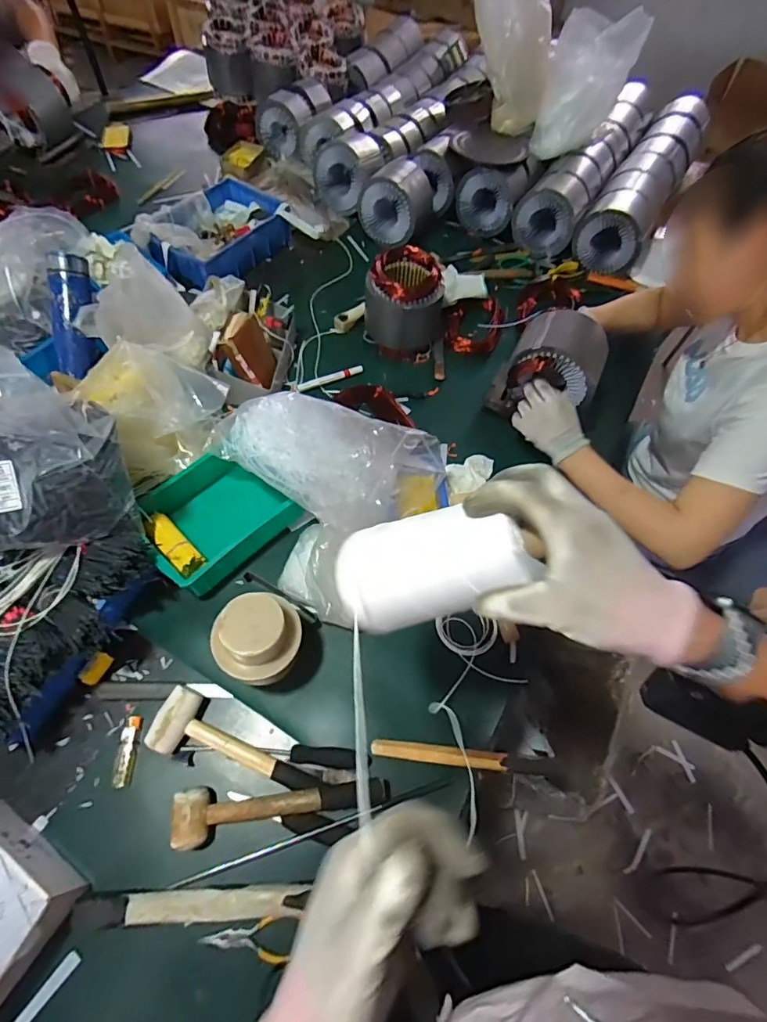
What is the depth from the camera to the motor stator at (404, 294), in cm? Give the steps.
Edge pixels: (406, 244), (405, 357)
True size across the view ≈ 23.4 cm
Size in the image = √((406 − 405)² + (357 − 244)²) = 113 px
Focal length ≈ 470 px
Distance = focal length × true size / size in the image = 470 × 23.4 / 113 = 97.3 cm
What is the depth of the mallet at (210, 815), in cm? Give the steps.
Edge pixels: (169, 833), (381, 782)
True size across the view ≈ 27.2 cm
Size in the image = √((381 − 169)² + (833 − 782)²) = 218 px
Distance = focal length × true size / size in the image = 470 × 27.2 / 218 = 58.6 cm
